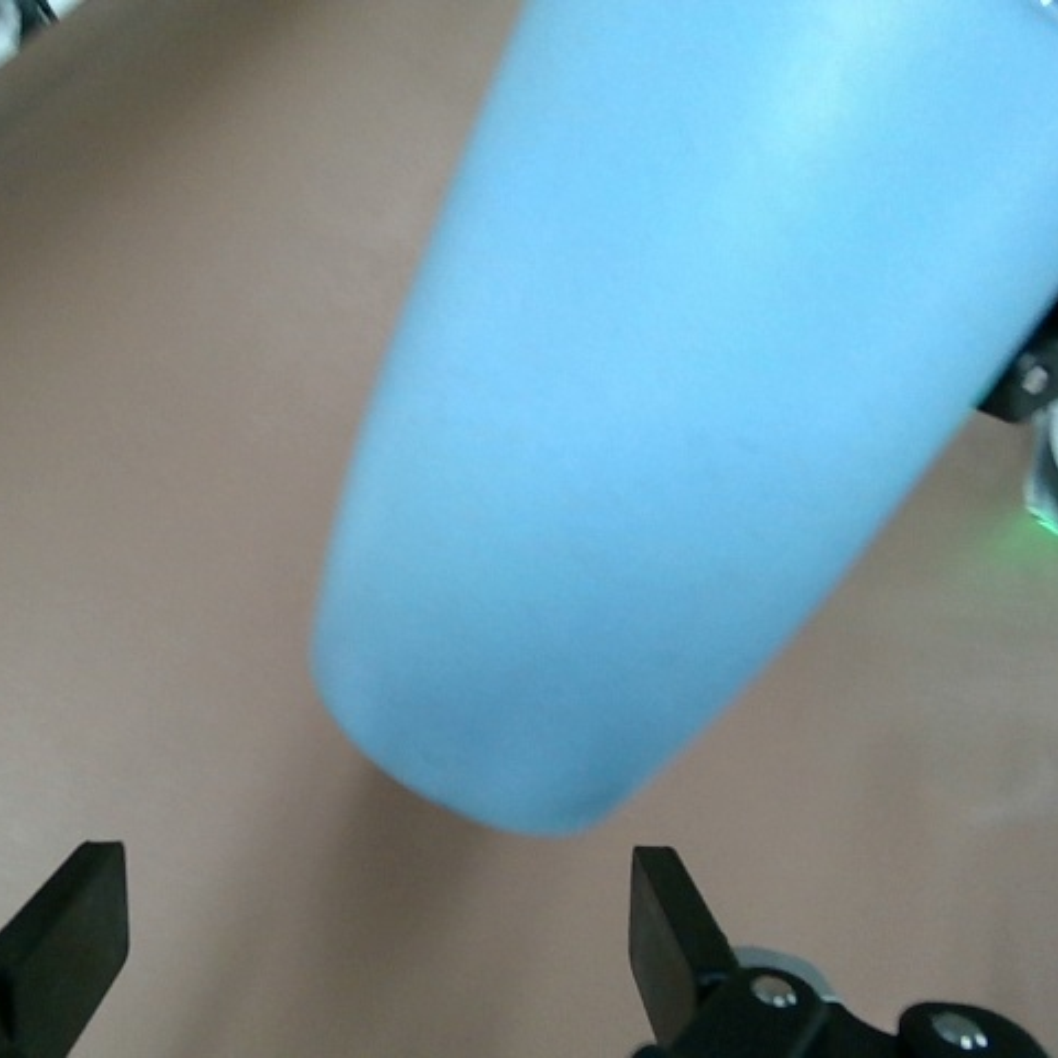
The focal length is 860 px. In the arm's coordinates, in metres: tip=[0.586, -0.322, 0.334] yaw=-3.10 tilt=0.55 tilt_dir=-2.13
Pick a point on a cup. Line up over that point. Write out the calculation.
Cup: at (693, 397)
Where the gripper would land: (221, 862)
Offset right in the image: about 0.053 m
Offset up in the image: about 0.087 m
Image right, in the arm's axes = (cos(yaw), sin(yaw)) = (cos(-3.10), sin(-3.10)) = (-0.999, -0.042)
Image up, in the arm's axes = (-sin(yaw), cos(yaw)) = (0.042, -0.999)
Move = offset right * image right + offset up * image up = 0.053 * (-0.999, -0.042) + 0.087 * (0.042, -0.999) = (-0.049, -0.089) m
Target = tip + move = (0.586, -0.322) + (-0.049, -0.089) = (0.537, -0.411) m
Length of the move = sqrt((-0.049)^2 + (-0.089)^2) = 0.102 m
Lined up before the move (within 0.02 m)? 0.102 >= 0.02, so no
